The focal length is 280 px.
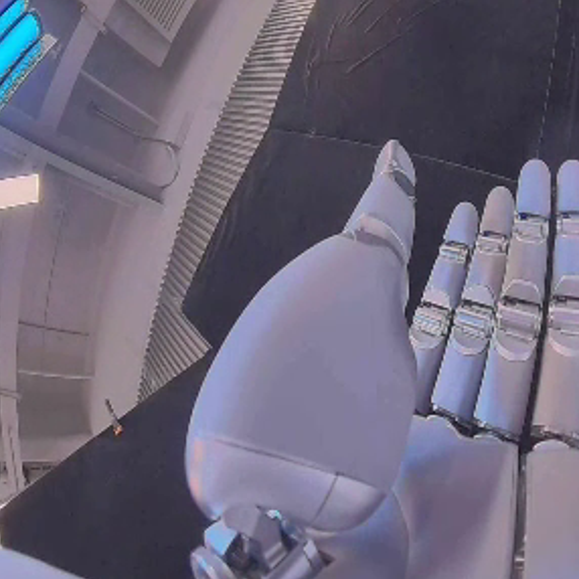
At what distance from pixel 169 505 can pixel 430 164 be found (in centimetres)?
100.7

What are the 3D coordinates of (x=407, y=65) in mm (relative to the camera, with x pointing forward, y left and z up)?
(680, -339, 565)

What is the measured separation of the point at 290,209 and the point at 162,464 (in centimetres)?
72.2

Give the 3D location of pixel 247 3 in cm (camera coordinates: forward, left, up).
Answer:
(138.2, 37.1, 140.6)

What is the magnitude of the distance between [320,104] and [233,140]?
1.731ft

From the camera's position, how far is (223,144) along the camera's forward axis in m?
1.306

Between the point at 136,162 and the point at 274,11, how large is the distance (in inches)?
48.12

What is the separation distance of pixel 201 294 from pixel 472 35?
117.6 cm

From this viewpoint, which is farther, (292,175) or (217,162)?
(217,162)

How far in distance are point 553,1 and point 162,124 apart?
6.769 ft

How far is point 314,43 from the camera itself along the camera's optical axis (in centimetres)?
95.3

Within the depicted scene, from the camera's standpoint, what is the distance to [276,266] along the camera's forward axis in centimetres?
86.9

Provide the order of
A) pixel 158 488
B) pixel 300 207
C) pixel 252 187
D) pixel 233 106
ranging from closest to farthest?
pixel 158 488
pixel 300 207
pixel 252 187
pixel 233 106

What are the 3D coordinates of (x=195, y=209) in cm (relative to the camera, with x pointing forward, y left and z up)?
(138.9, 49.7, 31.4)

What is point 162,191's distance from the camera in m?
1.578

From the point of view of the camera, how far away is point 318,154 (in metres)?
0.862

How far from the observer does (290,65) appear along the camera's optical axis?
3.386ft

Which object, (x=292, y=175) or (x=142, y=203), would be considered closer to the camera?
(x=292, y=175)

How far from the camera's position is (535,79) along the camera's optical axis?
1.386ft

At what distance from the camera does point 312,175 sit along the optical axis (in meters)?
0.861

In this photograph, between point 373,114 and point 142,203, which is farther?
point 142,203

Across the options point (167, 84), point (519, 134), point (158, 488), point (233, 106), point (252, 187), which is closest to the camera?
point (519, 134)

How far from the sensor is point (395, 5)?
72.3 cm
